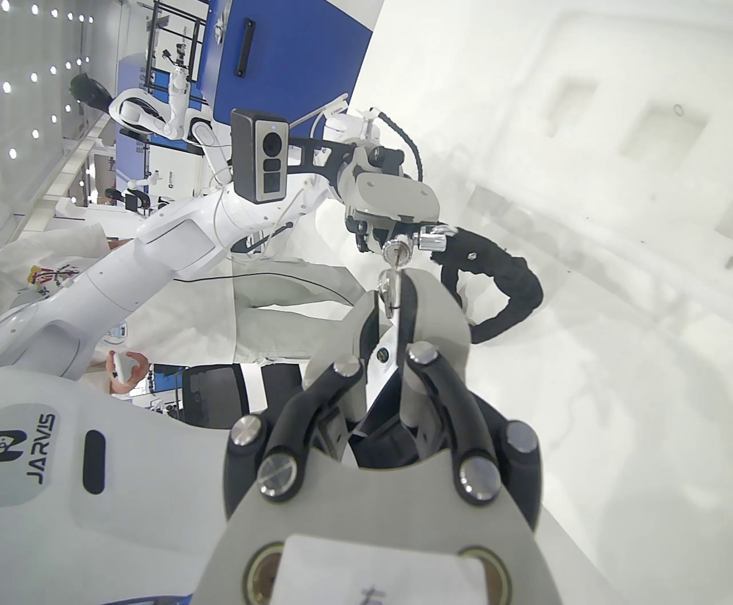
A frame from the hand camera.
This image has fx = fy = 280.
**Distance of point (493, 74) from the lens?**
34.6 centimetres

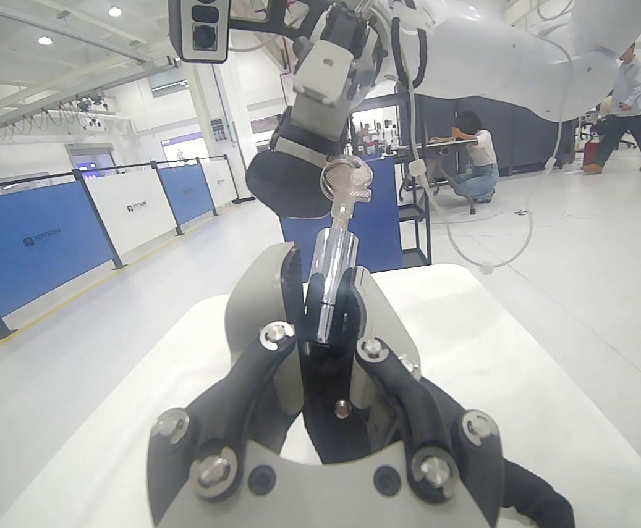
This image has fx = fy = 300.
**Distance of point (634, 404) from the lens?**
82.3 centimetres

